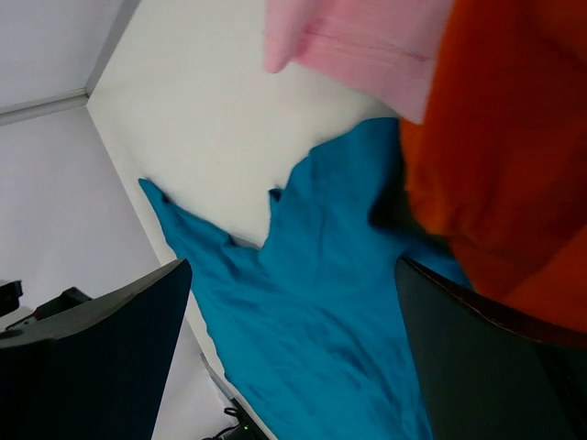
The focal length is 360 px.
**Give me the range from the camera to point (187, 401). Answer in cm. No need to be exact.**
Roughly 102 cm.

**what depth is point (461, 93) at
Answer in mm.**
Roughly 90 mm.

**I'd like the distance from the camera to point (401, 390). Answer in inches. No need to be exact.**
Roughly 8 in.

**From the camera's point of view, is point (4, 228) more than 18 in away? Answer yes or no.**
Yes.

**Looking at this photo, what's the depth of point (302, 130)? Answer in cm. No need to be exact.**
Roughly 19 cm.

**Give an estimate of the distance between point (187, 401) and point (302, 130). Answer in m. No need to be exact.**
Roughly 1.04 m.

